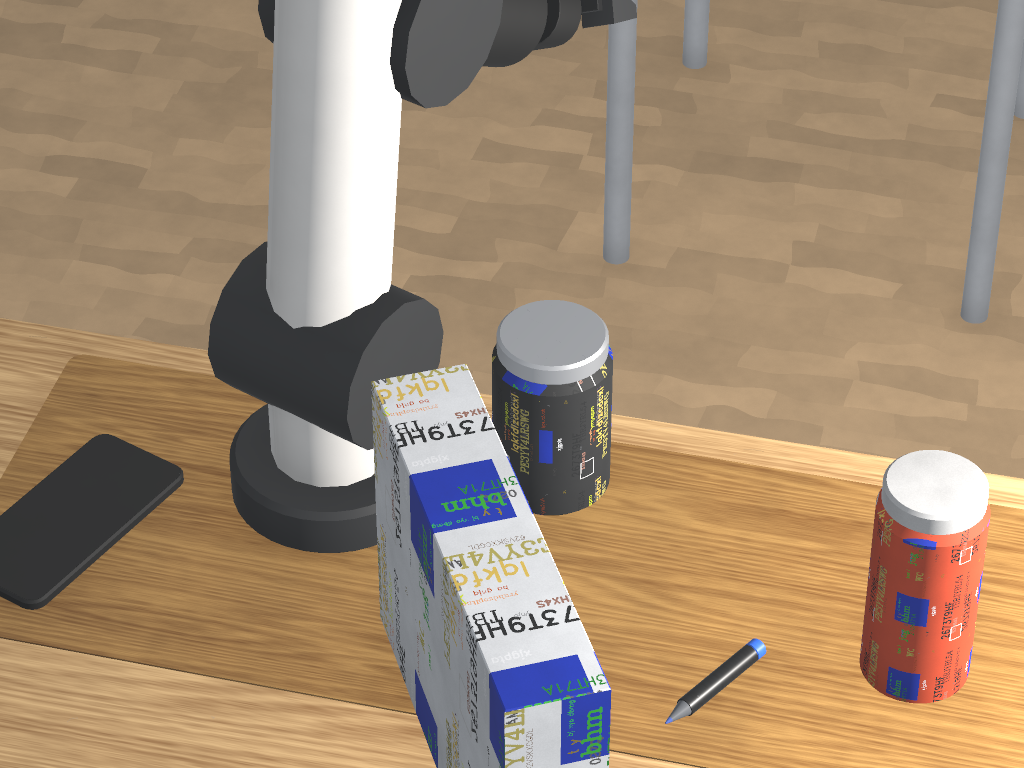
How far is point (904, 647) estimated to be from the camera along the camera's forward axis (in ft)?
5.787

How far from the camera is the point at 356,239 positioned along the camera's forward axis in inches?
70.35

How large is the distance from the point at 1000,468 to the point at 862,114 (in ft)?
1.987

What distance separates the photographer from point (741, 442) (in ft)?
6.506

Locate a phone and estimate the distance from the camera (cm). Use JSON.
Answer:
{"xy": [78, 516], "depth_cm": 191.3}

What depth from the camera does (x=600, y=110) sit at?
339.4 cm

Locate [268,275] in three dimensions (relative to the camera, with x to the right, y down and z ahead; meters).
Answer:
(-0.148, -0.066, 1.830)

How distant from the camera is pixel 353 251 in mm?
1790

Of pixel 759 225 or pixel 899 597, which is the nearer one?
pixel 899 597

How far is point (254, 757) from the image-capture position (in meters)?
1.767

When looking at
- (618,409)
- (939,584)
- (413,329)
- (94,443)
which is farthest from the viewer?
(618,409)

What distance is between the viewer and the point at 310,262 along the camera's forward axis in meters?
1.794

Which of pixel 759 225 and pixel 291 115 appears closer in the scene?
pixel 291 115

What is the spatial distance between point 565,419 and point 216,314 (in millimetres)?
225

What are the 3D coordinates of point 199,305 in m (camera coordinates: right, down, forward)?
(-0.324, -0.081, 3.123)

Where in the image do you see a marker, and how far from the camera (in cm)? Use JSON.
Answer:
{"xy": [718, 680], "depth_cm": 179.8}

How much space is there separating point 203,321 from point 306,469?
1.234 metres

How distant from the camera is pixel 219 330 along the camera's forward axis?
1.848m

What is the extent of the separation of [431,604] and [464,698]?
0.223ft
